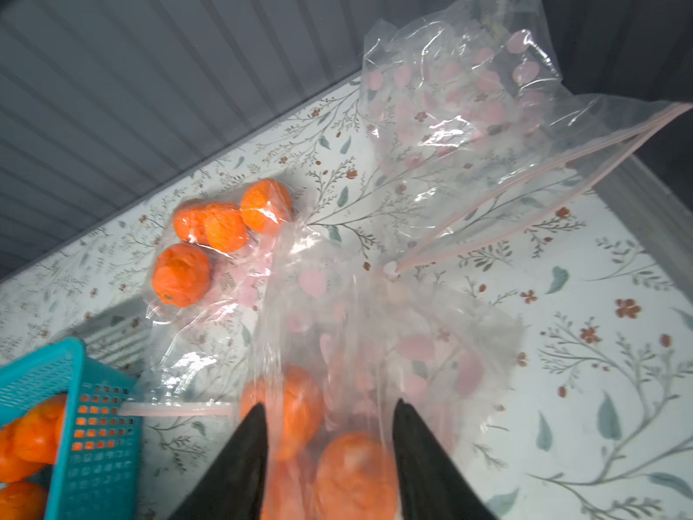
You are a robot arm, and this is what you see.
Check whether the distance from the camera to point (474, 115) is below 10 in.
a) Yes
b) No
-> b
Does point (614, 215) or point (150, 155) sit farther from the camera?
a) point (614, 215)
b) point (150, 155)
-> b
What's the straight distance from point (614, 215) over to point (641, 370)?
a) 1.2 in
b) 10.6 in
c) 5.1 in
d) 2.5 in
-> c
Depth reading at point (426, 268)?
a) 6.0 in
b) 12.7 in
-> b
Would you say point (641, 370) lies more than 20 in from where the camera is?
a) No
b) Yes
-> a
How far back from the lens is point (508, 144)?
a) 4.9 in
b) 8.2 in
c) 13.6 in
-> c
